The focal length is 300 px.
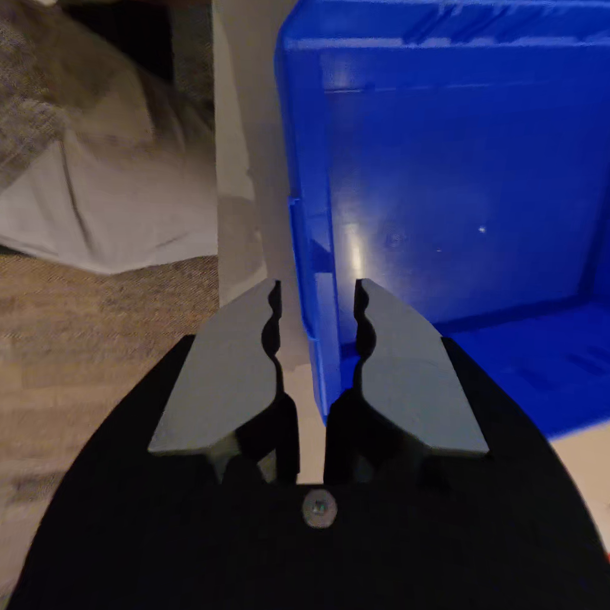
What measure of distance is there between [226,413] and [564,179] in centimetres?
29.2

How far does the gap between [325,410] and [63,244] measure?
1.030ft

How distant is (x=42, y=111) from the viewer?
239 mm

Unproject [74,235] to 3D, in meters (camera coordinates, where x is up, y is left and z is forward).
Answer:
(0.068, 0.225, 0.305)

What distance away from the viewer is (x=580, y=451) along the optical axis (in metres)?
0.371

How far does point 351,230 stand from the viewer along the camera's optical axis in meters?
0.203

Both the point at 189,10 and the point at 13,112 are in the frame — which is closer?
the point at 13,112

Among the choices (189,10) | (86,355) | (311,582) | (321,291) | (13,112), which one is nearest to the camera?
(311,582)

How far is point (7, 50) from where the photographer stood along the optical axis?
0.723 ft

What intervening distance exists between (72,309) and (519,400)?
1.044 m

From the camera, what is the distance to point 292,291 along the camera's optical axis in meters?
0.212

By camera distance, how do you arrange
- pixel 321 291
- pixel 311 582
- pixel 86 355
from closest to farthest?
1. pixel 311 582
2. pixel 321 291
3. pixel 86 355

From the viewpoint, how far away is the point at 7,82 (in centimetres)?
22.4

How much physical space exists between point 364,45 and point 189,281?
860 millimetres

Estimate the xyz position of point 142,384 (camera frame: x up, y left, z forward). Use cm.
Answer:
(-2.0, 4.1, 7.9)

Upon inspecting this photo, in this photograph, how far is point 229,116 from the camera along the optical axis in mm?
167

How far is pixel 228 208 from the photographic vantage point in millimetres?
184

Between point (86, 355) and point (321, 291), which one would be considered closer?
point (321, 291)

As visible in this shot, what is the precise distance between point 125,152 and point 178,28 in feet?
0.553

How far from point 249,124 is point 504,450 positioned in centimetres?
18.6

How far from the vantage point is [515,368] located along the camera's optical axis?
0.697 feet

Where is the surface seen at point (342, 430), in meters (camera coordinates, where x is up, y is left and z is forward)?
(-0.084, -0.026, 0.199)
